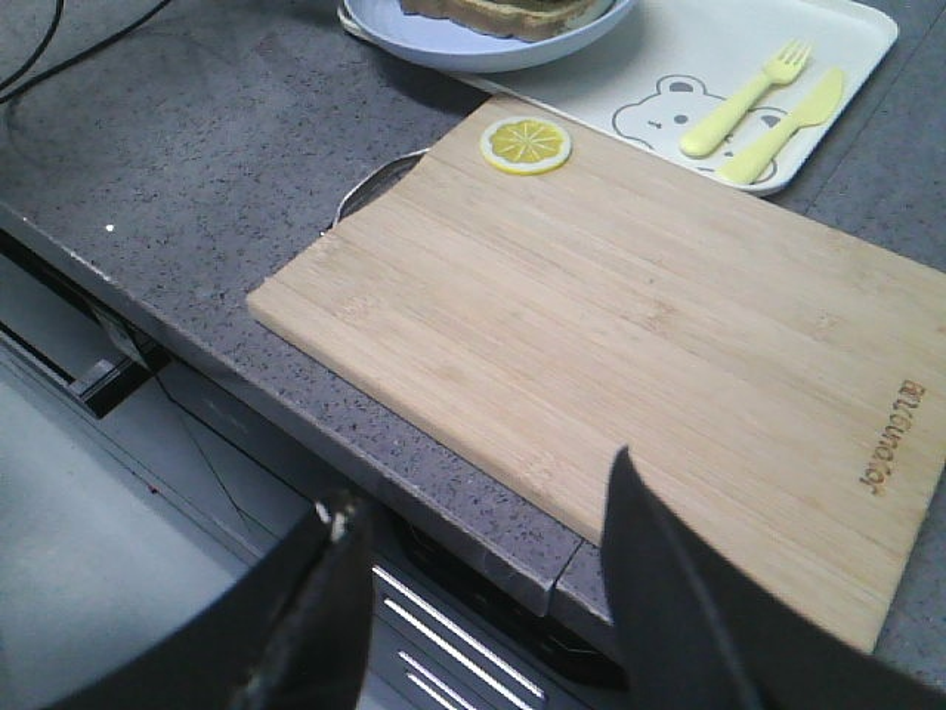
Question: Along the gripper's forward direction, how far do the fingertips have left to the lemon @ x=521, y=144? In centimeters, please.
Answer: 38 centimeters

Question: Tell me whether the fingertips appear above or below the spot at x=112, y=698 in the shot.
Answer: Above

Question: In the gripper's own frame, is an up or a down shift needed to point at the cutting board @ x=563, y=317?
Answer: Down

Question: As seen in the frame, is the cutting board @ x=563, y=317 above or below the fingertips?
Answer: Above

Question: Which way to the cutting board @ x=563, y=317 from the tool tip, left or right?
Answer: Right

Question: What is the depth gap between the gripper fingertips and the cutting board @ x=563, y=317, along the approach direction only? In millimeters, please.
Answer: 263 millimeters

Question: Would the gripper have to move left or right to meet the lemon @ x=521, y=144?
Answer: Right

